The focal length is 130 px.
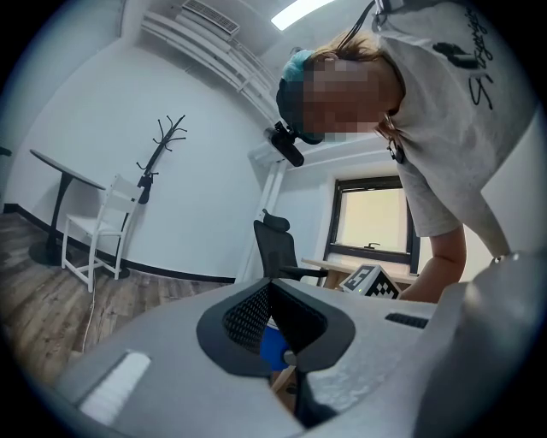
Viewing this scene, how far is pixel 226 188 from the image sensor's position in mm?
1753

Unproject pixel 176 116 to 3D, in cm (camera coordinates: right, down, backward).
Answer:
(-121.3, -124.1, -116.2)

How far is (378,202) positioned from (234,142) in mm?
2121

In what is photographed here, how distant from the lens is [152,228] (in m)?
1.130

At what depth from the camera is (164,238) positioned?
4.022 feet

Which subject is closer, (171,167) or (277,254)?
(277,254)

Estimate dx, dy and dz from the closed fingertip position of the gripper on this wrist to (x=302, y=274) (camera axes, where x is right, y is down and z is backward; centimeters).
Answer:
(12.2, 20.9, -42.4)

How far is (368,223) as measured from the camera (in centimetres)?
126.9

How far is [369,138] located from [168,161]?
89.32 inches

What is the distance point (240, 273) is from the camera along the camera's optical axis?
1621 millimetres

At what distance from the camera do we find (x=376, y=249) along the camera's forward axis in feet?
3.697

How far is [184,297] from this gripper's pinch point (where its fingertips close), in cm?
145.7

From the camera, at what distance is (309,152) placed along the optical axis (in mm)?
1608

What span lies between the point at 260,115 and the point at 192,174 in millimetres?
1740

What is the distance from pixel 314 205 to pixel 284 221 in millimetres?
441

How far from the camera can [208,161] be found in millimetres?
1551

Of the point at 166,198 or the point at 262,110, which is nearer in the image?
the point at 166,198

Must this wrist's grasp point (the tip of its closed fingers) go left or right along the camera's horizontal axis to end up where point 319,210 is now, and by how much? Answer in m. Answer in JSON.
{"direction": "right", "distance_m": 0.510}

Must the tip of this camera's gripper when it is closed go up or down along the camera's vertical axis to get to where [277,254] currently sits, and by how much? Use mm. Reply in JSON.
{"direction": "down", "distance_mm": 261}

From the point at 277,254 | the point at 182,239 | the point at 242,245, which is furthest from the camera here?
the point at 242,245

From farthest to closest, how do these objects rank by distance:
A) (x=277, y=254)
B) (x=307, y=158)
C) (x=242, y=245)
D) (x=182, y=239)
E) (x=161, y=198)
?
1. (x=242, y=245)
2. (x=307, y=158)
3. (x=182, y=239)
4. (x=161, y=198)
5. (x=277, y=254)

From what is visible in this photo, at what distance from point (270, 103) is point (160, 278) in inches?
110.87

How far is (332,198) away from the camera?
60.49 inches

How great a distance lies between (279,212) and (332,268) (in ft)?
4.676

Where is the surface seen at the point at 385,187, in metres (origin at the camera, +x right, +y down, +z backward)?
(1.306, -0.315, -1.194)

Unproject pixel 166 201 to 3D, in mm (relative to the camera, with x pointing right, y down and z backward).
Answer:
(-1219, -156, -1230)

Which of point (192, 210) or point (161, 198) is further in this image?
point (192, 210)
